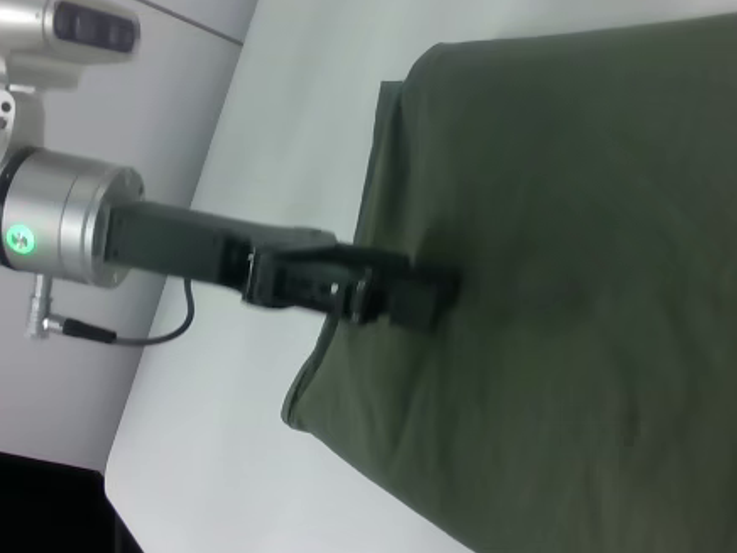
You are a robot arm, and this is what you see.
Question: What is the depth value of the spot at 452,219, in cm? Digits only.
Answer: 50

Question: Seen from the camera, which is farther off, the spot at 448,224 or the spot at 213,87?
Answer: spot at 213,87

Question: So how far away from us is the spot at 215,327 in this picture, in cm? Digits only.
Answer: 76

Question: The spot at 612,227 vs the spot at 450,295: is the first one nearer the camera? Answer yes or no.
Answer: Yes.

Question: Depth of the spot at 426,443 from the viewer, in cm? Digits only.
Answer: 47

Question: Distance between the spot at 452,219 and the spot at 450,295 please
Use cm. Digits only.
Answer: 5

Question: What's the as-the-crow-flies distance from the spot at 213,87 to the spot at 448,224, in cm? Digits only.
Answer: 47

